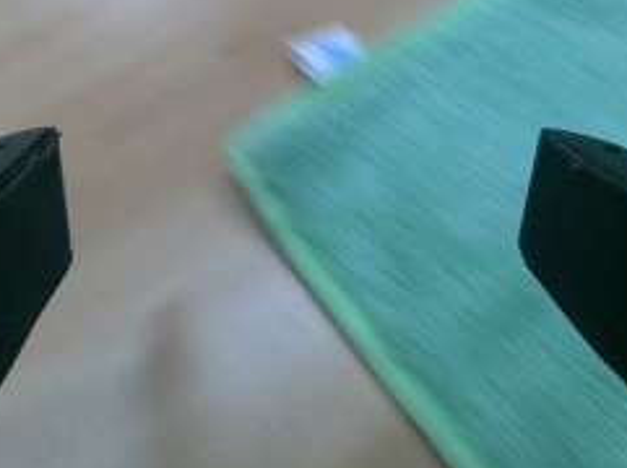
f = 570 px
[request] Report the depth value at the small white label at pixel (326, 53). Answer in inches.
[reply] I'd say 7 inches.
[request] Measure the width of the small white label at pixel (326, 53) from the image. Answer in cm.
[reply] Maybe 2 centimetres.
